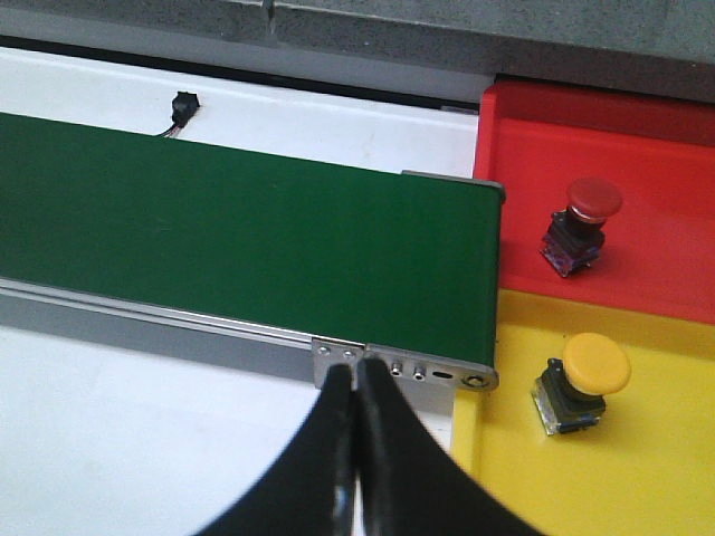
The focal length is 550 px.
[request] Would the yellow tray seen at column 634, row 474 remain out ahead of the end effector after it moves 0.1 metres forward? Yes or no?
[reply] yes
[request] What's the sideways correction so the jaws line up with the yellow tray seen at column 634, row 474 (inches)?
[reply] 6.8 inches right
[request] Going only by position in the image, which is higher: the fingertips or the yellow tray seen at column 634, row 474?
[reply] the fingertips
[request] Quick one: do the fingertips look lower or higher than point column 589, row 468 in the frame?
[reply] higher
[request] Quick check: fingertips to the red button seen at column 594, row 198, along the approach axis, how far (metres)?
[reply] ~0.285 metres
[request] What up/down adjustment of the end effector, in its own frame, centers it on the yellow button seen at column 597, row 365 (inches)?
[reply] 3.9 inches down
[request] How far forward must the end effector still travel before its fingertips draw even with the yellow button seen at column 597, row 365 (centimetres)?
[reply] ~17.7 centimetres
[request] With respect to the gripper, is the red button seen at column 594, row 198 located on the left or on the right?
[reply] right
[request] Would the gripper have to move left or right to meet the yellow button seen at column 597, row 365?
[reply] right
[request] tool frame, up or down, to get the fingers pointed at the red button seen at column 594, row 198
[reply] down
